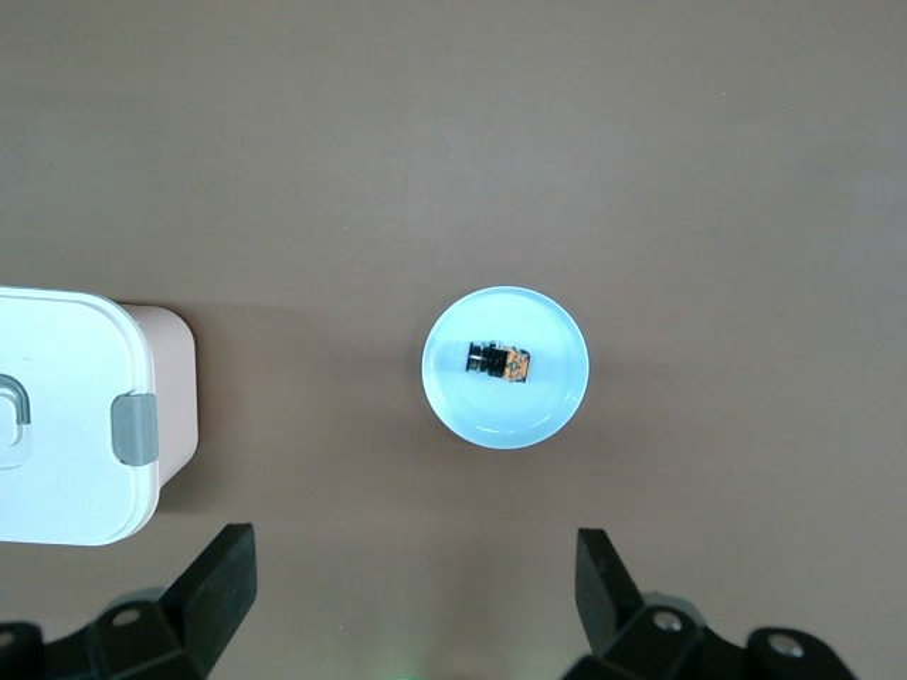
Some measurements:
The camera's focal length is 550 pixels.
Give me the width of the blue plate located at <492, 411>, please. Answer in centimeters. About 18.6 centimeters
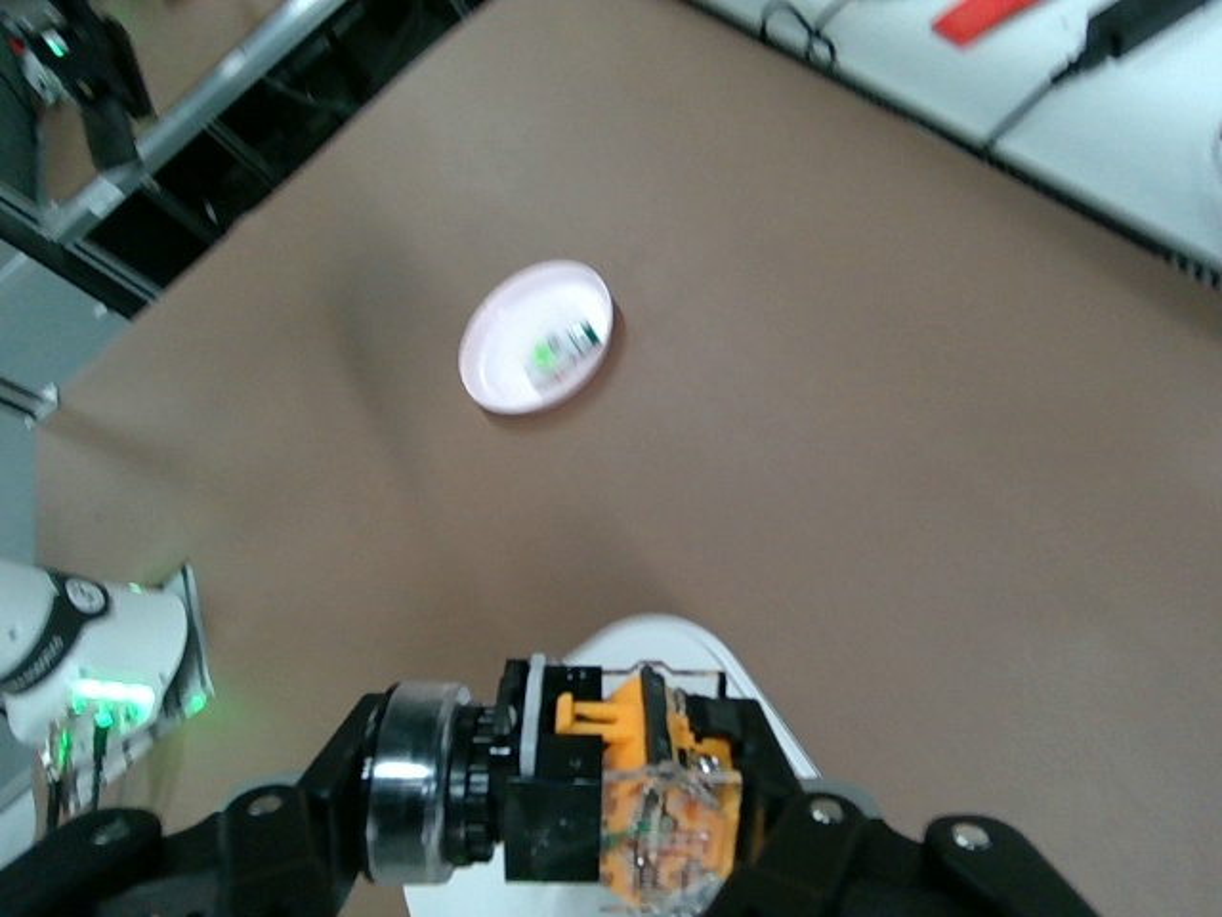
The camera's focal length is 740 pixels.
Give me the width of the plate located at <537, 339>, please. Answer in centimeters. About 18.5 centimeters
